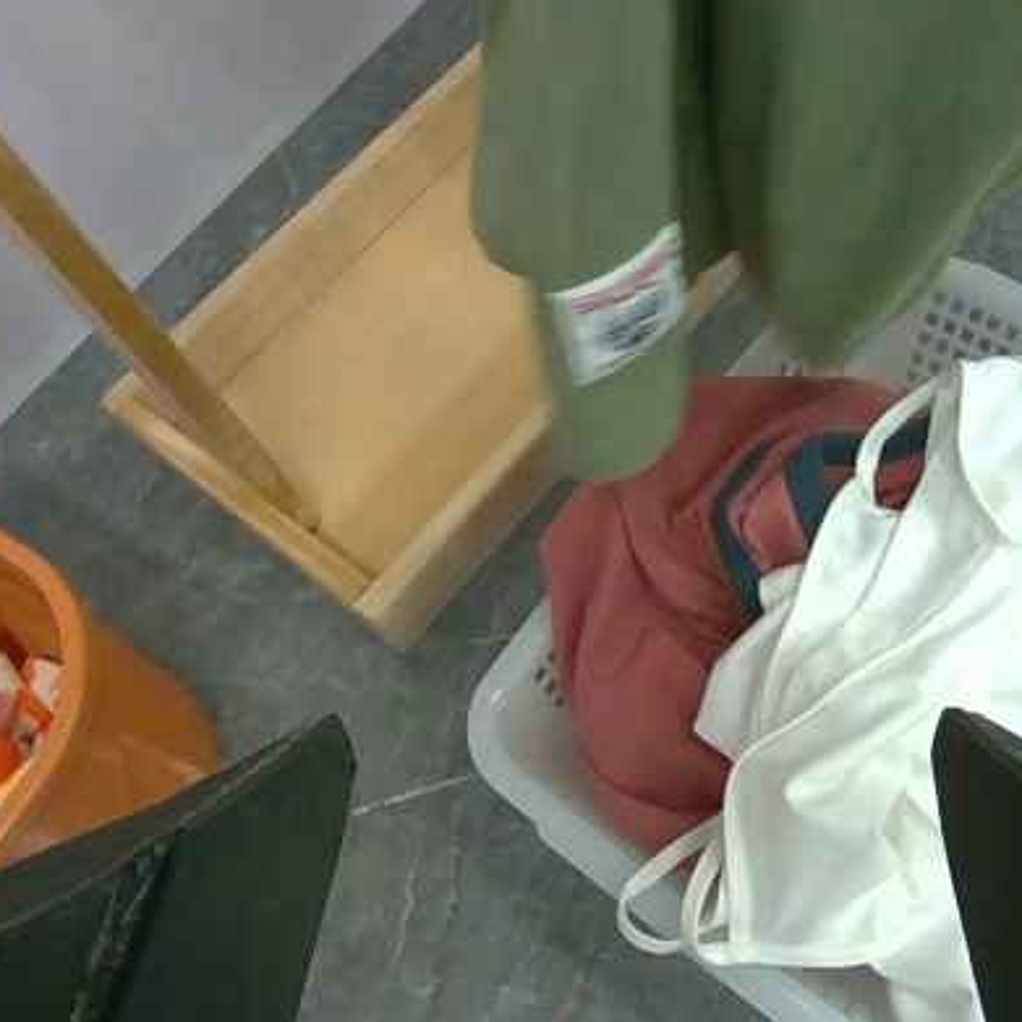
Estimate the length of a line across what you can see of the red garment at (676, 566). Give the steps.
True size ≈ 19.4 cm
Opposite edges: (588, 774), (757, 380)
Size in pixels = √((757 − 588)² + (774 − 380)²) = 429 px
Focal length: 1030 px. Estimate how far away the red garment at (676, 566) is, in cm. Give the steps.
Depth = focal length × true size ÷ size in pixels = 1030 × 19.4 ÷ 429 = 46.6 cm
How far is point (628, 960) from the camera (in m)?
0.51
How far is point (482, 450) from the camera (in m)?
0.62
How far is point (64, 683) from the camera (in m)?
0.40
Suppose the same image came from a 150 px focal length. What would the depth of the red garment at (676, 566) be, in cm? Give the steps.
Depth = focal length × true size ÷ size in pixels = 150 × 19.4 ÷ 429 = 6.8 cm
